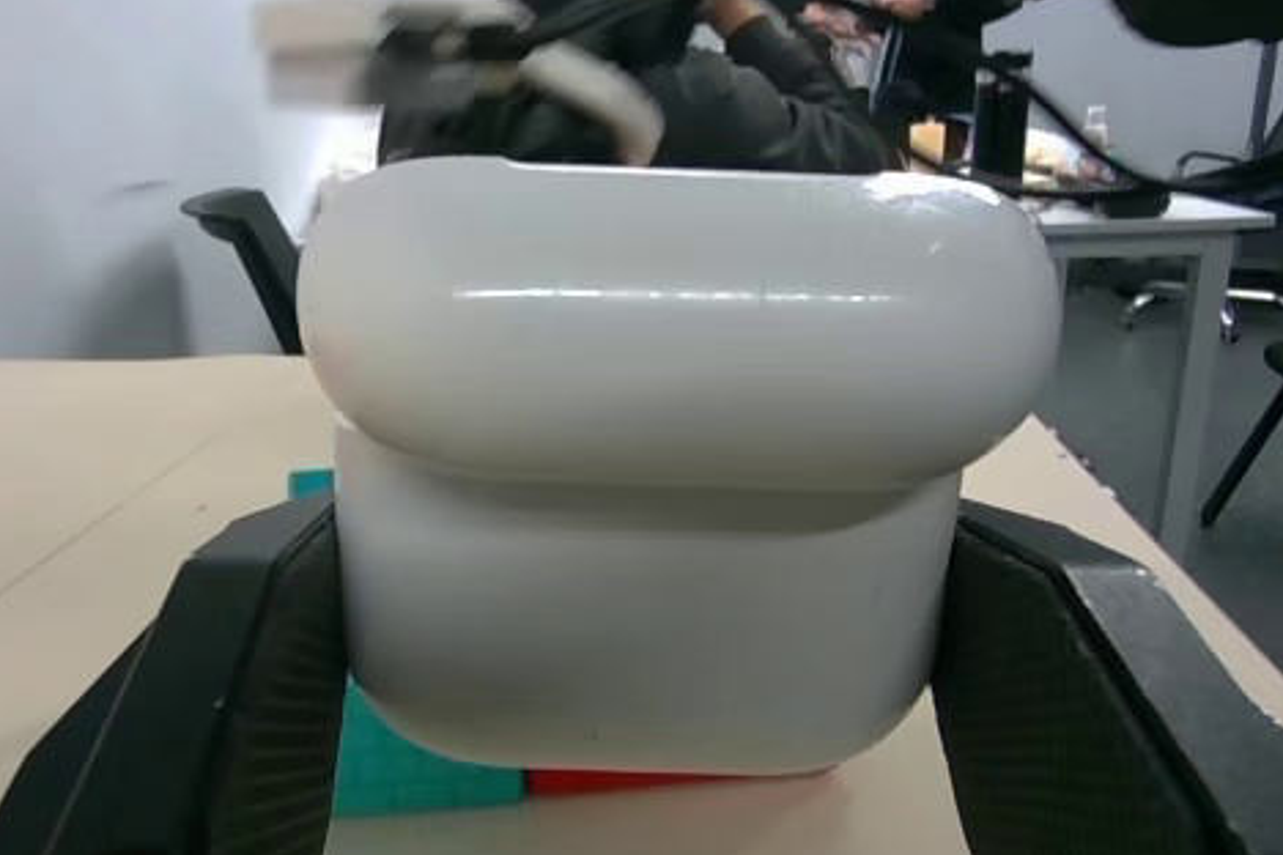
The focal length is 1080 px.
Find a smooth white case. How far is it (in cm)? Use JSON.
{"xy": [662, 426], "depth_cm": 7.4}
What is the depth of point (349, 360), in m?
0.076
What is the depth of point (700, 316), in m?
0.073
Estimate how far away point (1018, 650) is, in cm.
7.7
